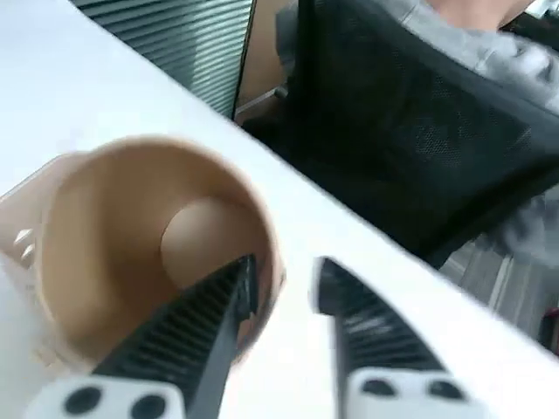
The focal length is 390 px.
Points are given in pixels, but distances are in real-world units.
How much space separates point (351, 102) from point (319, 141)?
0.13 m

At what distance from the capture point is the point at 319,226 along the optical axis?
17.43 inches

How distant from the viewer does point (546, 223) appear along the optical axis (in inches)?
22.86

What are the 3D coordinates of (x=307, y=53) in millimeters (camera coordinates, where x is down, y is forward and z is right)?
(-248, 627, 30)

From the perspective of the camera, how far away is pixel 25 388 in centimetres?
28.0

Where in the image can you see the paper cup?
(132, 253)

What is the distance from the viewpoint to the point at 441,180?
1.967 feet

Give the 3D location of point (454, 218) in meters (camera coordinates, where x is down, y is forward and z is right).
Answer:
(0.015, 0.682, 0.288)

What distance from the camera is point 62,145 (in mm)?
416

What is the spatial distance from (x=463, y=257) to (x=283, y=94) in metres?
1.01

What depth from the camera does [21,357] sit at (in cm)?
29.1

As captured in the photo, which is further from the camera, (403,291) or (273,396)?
(403,291)

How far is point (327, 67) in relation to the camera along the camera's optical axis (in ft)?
1.96

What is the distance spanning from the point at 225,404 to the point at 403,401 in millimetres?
272

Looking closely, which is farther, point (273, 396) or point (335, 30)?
point (335, 30)

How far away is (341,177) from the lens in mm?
710

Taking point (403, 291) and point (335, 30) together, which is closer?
point (403, 291)

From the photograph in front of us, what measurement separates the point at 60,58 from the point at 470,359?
582 mm
